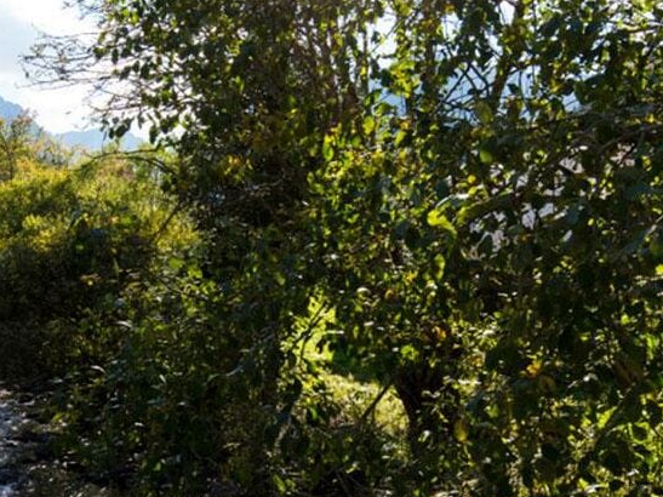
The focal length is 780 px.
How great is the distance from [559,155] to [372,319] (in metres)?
1.48

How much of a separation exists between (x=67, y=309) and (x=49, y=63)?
9.31 meters

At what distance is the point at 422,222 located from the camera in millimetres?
3224

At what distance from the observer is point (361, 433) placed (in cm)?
420

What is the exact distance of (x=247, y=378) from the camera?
3.54 meters

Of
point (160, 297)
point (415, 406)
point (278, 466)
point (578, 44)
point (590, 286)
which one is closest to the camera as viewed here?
point (590, 286)

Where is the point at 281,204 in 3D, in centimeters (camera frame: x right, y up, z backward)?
(-39, 34, -601)

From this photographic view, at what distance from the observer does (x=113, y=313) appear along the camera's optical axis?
4721mm

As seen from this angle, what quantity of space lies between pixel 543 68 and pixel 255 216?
2899 millimetres

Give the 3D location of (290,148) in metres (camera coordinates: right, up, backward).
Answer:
(-0.27, 0.63, -5.00)

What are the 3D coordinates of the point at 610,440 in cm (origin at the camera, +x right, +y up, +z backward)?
(83, -59, -260)

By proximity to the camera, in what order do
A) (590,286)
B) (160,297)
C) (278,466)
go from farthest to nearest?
1. (160,297)
2. (278,466)
3. (590,286)

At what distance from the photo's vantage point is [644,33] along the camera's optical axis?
14.4 feet

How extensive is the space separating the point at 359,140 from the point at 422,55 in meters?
0.53

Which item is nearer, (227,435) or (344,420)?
(227,435)

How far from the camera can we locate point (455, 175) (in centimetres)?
298

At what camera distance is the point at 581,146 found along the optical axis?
2.87 m

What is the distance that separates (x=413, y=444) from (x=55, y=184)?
1849cm

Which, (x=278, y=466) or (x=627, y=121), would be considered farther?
(x=278, y=466)

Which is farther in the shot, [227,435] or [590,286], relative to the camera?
[227,435]

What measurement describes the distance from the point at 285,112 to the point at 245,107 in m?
0.26

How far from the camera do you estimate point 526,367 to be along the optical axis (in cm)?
305

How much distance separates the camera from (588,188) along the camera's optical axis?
104 inches
